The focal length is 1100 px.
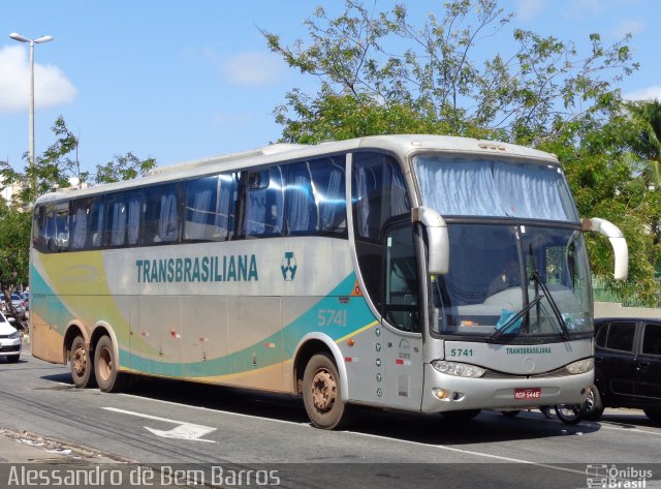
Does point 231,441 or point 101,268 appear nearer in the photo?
point 231,441

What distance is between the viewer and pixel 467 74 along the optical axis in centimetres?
2716

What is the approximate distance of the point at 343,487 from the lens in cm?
1012

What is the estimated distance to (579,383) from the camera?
536 inches

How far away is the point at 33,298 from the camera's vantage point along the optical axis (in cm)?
2414

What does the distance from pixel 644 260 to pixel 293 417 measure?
1165 cm

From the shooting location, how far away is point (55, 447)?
1243cm

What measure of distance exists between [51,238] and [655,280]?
43.6 ft

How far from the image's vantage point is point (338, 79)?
27.9 meters

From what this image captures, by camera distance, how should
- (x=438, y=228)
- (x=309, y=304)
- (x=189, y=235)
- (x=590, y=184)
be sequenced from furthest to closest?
1. (x=590, y=184)
2. (x=189, y=235)
3. (x=309, y=304)
4. (x=438, y=228)

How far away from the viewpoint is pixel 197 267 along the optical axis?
1775cm

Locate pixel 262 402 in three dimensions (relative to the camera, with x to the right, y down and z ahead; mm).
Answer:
(-1197, 2797, 19453)

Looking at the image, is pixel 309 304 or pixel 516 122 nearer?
pixel 309 304

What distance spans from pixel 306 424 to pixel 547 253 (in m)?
4.34

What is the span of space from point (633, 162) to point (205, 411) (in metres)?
26.3

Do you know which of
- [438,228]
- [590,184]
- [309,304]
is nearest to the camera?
[438,228]

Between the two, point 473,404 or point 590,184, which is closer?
point 473,404

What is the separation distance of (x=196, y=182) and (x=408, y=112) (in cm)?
876

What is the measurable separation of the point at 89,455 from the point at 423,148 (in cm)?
535

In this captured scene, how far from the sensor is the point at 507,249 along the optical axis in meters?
13.3

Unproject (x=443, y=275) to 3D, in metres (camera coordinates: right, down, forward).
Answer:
(1.32, 0.36, 12.82)

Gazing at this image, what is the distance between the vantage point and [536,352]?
13.2m

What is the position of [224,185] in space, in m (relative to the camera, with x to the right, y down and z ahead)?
(-1.65, -0.92, 17.17)
